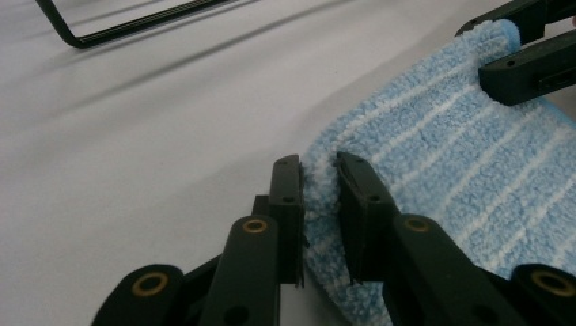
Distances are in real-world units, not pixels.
Prompt: Calculate the distance from the point at [60, 129] to the point at [363, 196].
Response: Around 11.0 cm

Prompt: What's the distance to the point at [60, 129] from the camera position?
Response: Around 10.8 cm

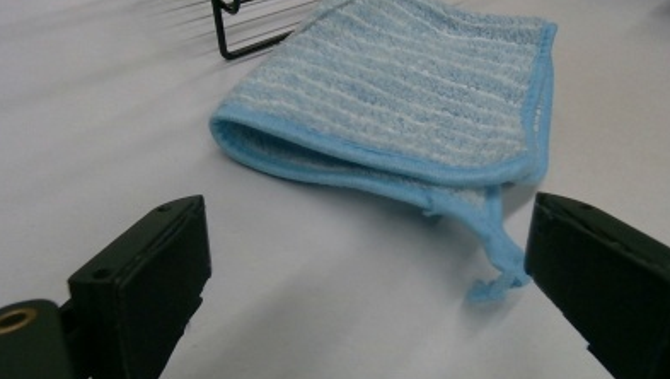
Prompt: Calculate the distance from the point at [109, 108] to the point at [432, 352].
Response: Around 18.9 cm

Prompt: What's the distance to the point at [462, 111] from the camera position?
Response: Around 18.3 cm

